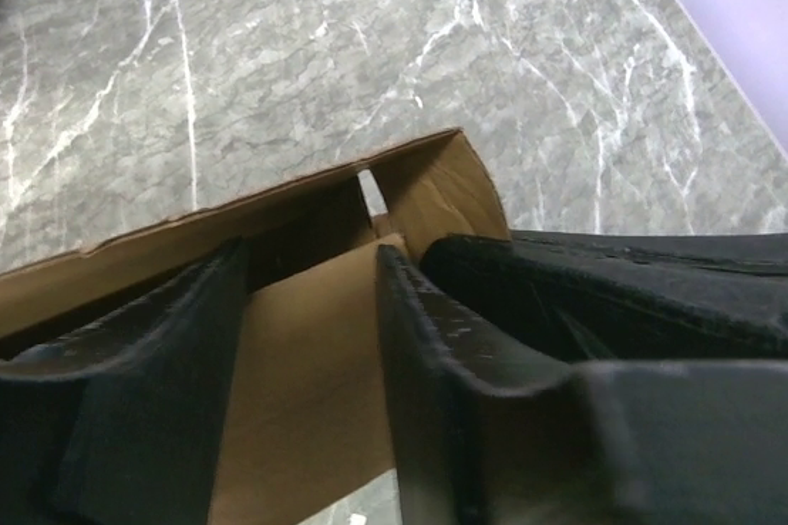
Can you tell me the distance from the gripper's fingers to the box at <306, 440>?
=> Approximately 4.8 cm
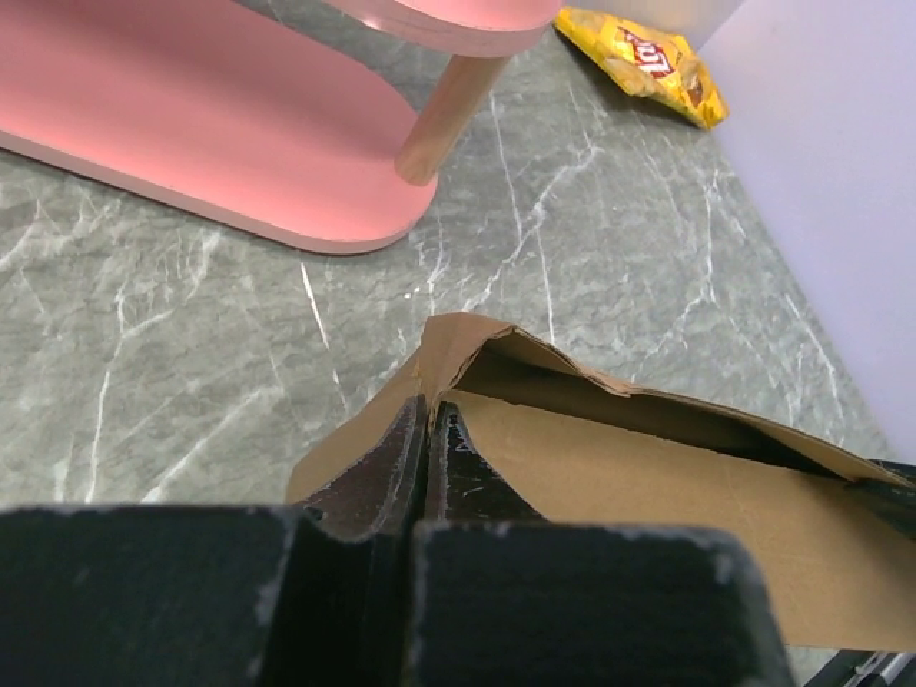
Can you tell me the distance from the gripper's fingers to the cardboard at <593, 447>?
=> Approximately 5.6 cm
